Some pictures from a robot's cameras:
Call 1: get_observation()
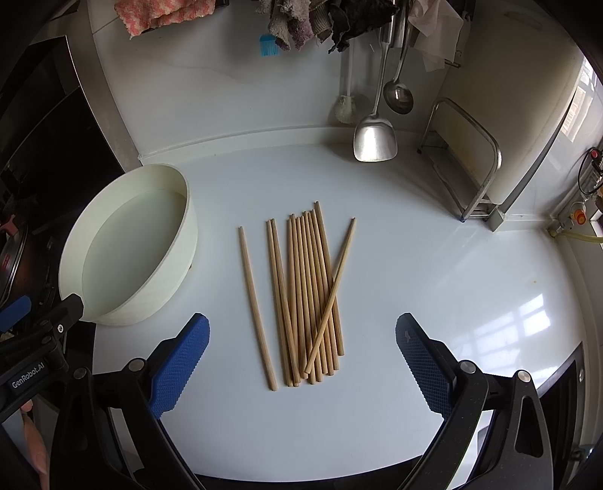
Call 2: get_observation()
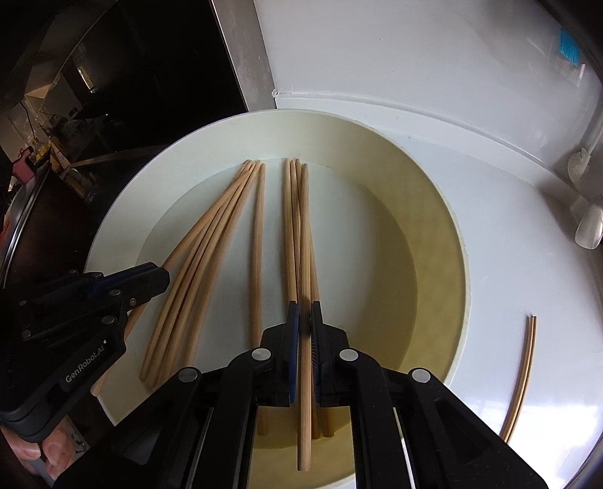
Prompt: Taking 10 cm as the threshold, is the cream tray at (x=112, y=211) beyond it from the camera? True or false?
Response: true

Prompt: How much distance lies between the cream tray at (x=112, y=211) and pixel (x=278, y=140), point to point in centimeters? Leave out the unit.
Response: 17.4

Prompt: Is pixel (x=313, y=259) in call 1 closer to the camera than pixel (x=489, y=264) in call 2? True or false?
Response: false

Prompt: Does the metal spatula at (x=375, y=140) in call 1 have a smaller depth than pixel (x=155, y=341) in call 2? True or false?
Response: false

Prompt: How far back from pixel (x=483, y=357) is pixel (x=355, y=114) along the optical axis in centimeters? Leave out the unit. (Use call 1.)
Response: 16.2

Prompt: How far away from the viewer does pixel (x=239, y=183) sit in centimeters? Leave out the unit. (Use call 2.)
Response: 21.1

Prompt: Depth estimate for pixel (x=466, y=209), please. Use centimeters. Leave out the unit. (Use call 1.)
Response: 33.3

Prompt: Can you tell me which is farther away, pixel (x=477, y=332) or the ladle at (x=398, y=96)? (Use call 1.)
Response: ladle at (x=398, y=96)

